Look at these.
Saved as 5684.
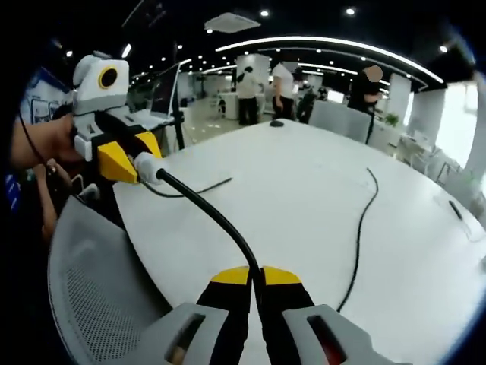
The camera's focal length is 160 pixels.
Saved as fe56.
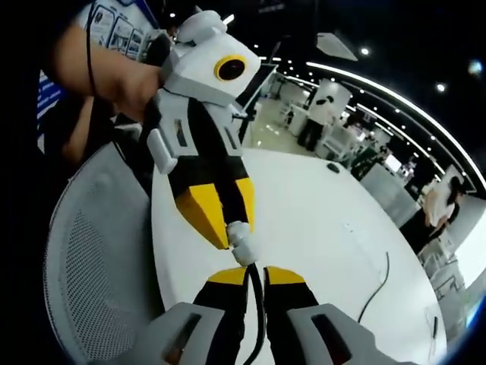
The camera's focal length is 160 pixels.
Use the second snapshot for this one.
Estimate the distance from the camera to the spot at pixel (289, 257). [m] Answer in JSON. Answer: {"result_m": 0.339}
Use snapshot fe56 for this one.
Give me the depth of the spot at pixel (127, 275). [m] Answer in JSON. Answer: {"result_m": 0.176}
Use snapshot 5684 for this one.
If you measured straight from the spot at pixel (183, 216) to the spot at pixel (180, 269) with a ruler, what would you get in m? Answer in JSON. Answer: {"result_m": 0.134}
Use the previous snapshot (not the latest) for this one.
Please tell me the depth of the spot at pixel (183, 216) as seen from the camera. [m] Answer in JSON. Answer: {"result_m": 0.341}
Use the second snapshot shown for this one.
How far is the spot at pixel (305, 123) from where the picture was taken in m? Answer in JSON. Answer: {"result_m": 3.415}
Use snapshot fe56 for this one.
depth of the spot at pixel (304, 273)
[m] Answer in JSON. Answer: {"result_m": 0.314}
